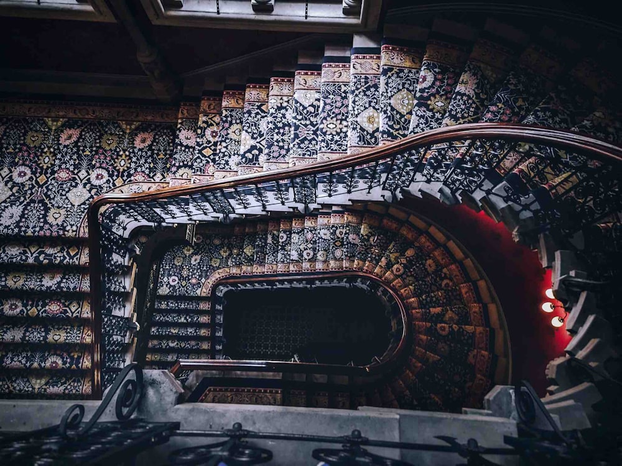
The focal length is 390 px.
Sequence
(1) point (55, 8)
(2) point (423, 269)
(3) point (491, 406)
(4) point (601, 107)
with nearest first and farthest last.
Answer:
(3) point (491, 406)
(4) point (601, 107)
(1) point (55, 8)
(2) point (423, 269)

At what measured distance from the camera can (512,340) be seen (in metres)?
4.27

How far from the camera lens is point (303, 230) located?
532 cm

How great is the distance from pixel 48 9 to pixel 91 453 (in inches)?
177

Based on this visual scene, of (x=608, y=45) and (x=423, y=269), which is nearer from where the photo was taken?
(x=608, y=45)

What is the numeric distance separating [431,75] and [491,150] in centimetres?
103

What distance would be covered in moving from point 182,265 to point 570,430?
205 inches

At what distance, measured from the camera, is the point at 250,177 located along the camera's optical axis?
3.11 m

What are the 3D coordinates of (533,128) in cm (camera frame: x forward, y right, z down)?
(237, 135, -63)

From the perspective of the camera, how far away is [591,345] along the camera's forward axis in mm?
2549

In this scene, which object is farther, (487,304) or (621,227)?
(487,304)

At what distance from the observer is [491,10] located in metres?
4.10

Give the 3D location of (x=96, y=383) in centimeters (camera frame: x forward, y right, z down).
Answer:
(344, -188, 132)

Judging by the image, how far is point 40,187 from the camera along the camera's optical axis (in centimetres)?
504

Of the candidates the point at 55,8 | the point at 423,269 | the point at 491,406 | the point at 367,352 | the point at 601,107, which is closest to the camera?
the point at 491,406

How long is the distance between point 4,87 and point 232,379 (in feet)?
16.6

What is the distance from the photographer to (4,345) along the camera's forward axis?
14.0ft

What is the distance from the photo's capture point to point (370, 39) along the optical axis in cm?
432

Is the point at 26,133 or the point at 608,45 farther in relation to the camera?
the point at 26,133

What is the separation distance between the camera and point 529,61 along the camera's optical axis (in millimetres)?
3584

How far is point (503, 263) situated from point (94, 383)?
13.7ft

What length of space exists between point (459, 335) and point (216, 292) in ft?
11.5

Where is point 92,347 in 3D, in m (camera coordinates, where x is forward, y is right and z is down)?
(3.48, -1.94, 1.01)
